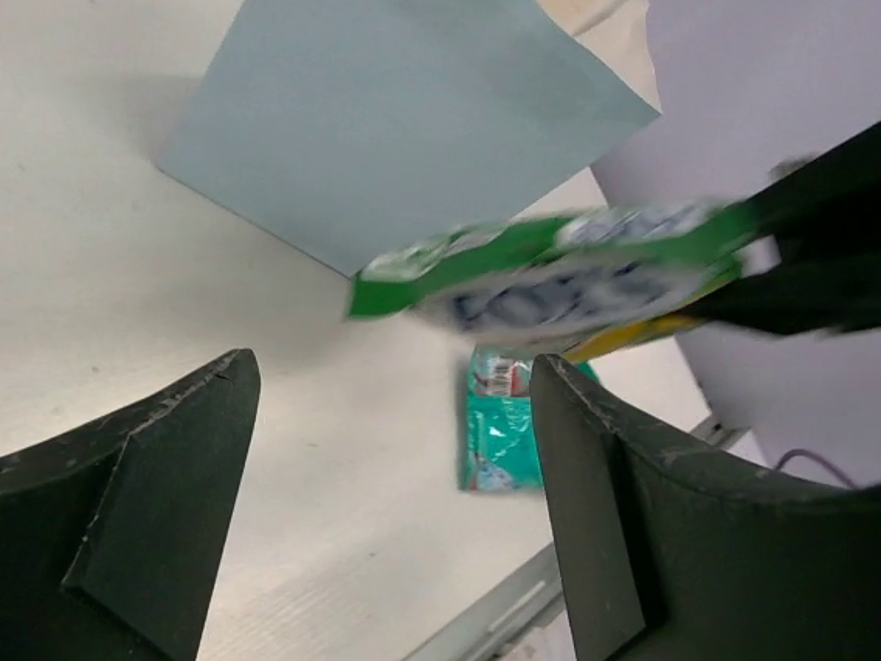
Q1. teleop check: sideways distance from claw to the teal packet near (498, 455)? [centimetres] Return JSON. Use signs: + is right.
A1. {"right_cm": 7.4}

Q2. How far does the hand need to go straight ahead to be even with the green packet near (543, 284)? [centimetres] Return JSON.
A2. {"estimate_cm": 4.7}

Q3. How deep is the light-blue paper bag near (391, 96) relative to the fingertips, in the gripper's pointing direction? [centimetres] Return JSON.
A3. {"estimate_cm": 23.0}

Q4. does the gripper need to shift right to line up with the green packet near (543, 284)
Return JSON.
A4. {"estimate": true}

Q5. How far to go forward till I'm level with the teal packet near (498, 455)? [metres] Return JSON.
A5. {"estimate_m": 0.135}

